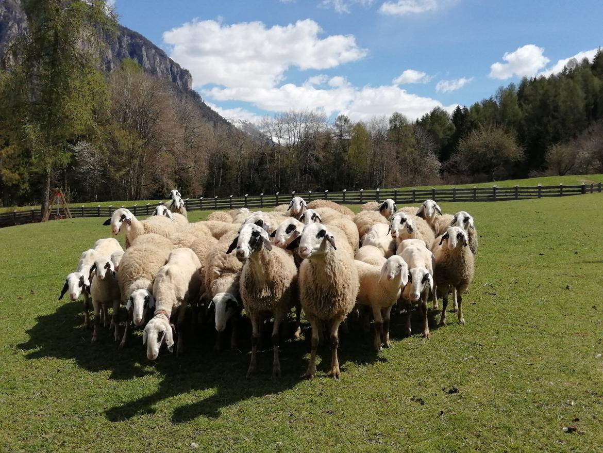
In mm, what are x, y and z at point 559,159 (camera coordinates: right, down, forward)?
(33187, -8653, 49969)

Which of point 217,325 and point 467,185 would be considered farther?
point 467,185

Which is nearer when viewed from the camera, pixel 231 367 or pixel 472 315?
pixel 231 367

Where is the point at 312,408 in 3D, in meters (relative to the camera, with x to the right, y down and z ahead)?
(0.13, 2.26, 4.81)

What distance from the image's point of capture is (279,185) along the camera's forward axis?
2196 inches

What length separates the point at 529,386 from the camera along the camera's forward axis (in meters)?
5.05

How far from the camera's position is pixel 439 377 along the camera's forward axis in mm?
5438

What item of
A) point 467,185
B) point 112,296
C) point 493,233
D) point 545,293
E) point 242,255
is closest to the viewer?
point 242,255

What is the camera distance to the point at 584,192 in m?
28.1

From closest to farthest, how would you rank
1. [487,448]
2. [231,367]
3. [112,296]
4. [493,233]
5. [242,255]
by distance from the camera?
1. [487,448]
2. [242,255]
3. [231,367]
4. [112,296]
5. [493,233]

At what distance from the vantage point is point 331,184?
57.2 m

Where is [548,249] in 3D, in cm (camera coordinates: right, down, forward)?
(805, 75, 1267)

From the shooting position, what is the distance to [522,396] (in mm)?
4824

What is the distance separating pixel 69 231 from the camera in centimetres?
2098

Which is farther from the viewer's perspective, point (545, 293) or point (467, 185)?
point (467, 185)

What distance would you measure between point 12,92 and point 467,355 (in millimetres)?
28717

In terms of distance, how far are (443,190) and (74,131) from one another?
27311mm

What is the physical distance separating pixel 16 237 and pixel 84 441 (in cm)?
1972

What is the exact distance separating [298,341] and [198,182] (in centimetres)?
4526

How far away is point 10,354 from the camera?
6.45 metres

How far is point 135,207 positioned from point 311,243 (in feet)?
89.7

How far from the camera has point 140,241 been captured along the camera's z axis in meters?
8.16

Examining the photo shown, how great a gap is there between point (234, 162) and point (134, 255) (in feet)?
166
